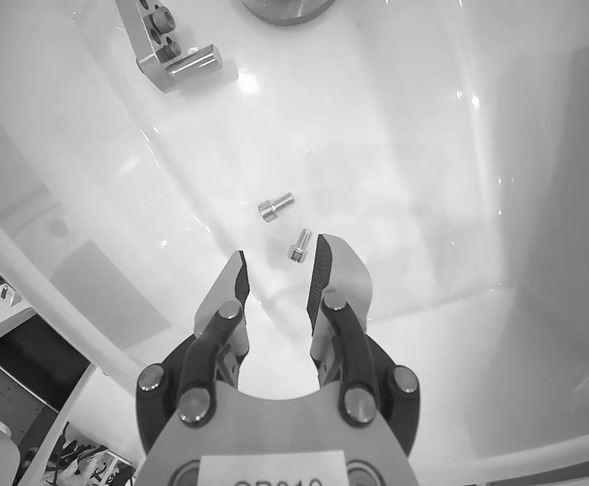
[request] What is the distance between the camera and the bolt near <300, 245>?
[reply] Around 0.164 m
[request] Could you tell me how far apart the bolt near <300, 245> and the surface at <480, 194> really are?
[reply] Around 0.115 m
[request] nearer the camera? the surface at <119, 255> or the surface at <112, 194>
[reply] The surface at <112, 194>
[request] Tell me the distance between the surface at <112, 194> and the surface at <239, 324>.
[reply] Around 0.160 m
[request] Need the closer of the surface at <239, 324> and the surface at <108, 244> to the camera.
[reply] The surface at <239, 324>
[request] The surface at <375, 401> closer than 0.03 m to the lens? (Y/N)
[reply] N
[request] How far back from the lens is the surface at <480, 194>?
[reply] Around 0.129 m
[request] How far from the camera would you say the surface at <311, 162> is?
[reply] Around 0.136 m
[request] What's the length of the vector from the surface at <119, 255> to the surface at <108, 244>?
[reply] Around 0.013 m
